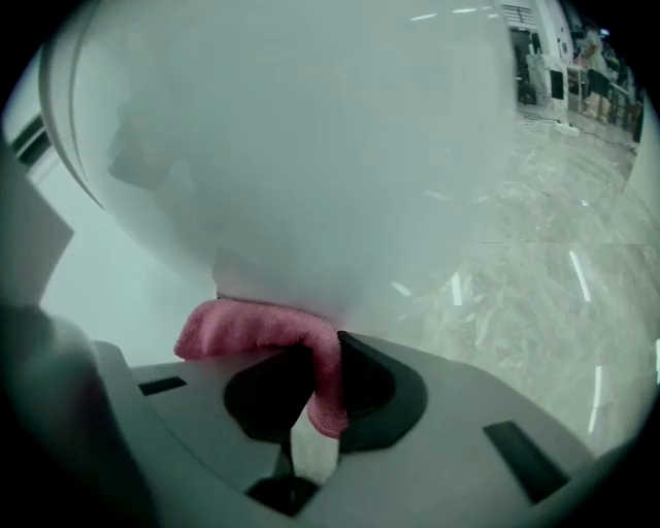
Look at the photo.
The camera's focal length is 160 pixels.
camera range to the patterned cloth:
Can't see any patterned cloth
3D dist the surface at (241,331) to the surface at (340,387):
0.078 m
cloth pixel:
(258,328)
